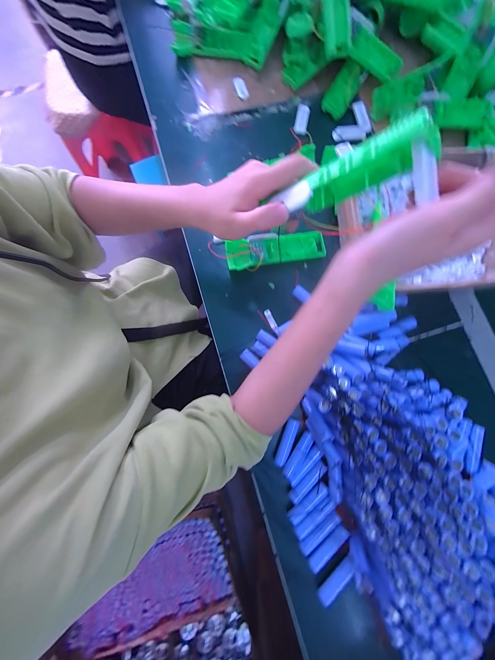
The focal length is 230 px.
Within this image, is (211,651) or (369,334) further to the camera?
(211,651)

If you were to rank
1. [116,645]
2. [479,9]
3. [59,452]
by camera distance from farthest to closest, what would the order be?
1. [116,645]
2. [479,9]
3. [59,452]

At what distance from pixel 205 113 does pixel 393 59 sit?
349 millimetres

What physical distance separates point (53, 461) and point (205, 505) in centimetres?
70.5

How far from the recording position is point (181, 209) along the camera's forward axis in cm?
26.0

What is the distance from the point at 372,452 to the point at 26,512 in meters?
0.32

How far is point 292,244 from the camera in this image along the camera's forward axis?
15.22 inches

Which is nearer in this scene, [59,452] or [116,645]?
[59,452]

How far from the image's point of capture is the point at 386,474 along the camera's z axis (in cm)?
28.4

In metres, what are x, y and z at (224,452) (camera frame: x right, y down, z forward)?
(-0.024, 0.129, 0.243)

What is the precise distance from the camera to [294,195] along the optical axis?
200mm

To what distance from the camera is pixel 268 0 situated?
41.5 centimetres

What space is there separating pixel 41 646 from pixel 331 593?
13.45 inches

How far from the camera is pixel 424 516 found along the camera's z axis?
0.28 m

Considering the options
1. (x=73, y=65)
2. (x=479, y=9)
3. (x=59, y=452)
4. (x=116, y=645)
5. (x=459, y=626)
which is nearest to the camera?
(x=59, y=452)

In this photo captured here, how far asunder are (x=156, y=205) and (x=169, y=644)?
1206 millimetres

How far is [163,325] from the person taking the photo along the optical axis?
454mm

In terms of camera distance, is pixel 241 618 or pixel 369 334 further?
pixel 241 618

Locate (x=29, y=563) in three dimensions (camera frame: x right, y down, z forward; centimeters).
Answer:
(-11.0, 11.8, 11.7)

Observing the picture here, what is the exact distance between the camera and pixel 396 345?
1.169 ft

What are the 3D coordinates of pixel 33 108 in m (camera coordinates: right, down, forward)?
(-1.371, -1.419, 1.484)

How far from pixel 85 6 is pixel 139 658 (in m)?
1.82

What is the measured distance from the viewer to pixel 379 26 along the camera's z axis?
17.64 inches
